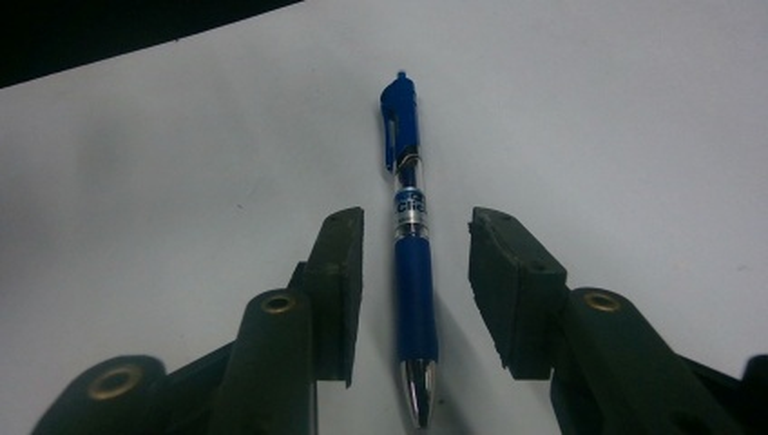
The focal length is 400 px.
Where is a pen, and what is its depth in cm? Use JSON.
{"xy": [417, 334], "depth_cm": 10.8}
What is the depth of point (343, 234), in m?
0.09
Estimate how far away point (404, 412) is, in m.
0.11
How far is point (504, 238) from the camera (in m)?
0.08
